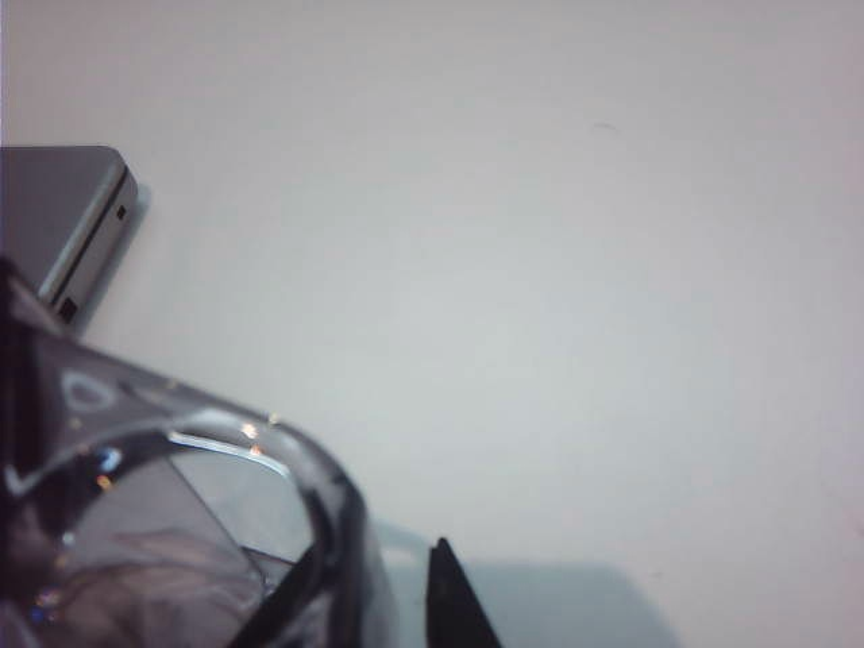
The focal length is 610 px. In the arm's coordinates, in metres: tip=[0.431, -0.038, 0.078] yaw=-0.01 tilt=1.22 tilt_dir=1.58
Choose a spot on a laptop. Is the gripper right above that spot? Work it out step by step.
Laptop: at (68, 196)
Spot straight below the gripper: (417, 637)
Error right in the image ≈ -0.119 m
Error up in the image ≈ 0.127 m
Image right, in the arm's axes = (cos(yaw), sin(yaw)) = (cos(-0.01), sin(-0.01)) = (1.000, -0.010)
Image up, in the arm's axes = (-sin(yaw), cos(yaw)) = (0.010, 1.000)
Move = error right × image right + error up × image up = -0.119 × (1.000, -0.010) + 0.127 × (0.010, 1.000) = (-0.118, 0.128) m
New position = tip + move = (0.431, -0.038) + (-0.118, 0.128) = (0.313, 0.090) m
Distance to move = √((-0.118)² + 0.128²) = 0.174 m
Lined up (within 0.02 m)? 0.174 ≥ 0.02, so no
